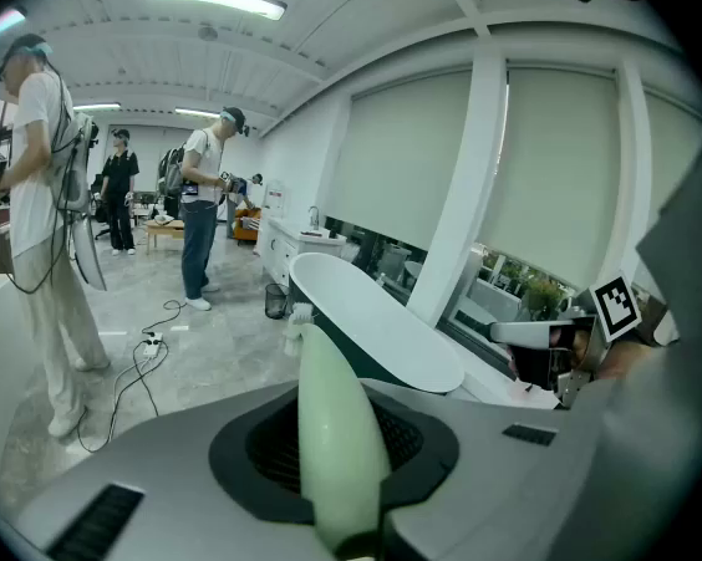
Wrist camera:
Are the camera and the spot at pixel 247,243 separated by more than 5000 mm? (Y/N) N
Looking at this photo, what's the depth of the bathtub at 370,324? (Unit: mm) 1486 mm
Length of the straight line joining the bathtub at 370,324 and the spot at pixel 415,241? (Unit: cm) 74.8 cm
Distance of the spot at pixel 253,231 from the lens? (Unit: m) 3.281 m
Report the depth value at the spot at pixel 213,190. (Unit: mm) 1128 mm
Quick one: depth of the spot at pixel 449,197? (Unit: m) 1.099 m
